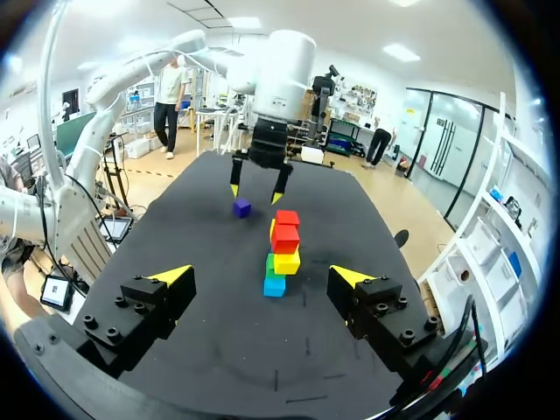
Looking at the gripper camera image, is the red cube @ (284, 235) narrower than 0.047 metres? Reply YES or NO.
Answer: YES
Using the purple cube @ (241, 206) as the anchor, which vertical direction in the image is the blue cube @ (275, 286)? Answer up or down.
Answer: down
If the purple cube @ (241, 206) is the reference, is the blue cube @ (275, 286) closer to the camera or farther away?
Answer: closer
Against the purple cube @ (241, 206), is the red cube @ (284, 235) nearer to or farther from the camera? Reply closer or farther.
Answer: closer
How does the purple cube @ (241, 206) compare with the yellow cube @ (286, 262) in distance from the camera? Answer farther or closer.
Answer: farther
